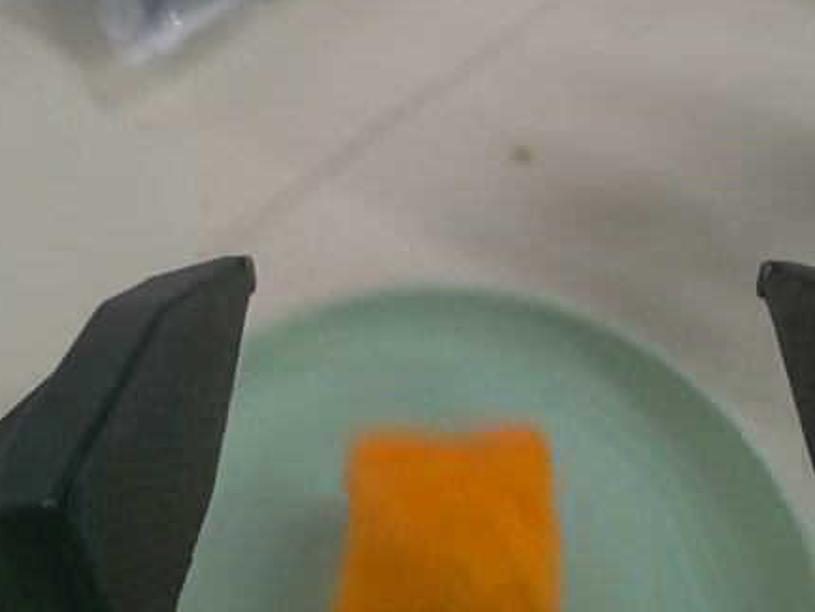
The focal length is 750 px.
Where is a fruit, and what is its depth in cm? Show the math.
Location: (449, 543)
Endpoints: (346, 550), (561, 550)
Size in pixels = 561 - 346 = 215 px
Physical size ≈ 4.8 cm
Depth = focal length × physical size / size in pixels = 750 × 4.8 / 215 = 16.7 cm
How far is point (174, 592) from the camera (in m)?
0.075
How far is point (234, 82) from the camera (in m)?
0.405
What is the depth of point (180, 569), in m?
0.076
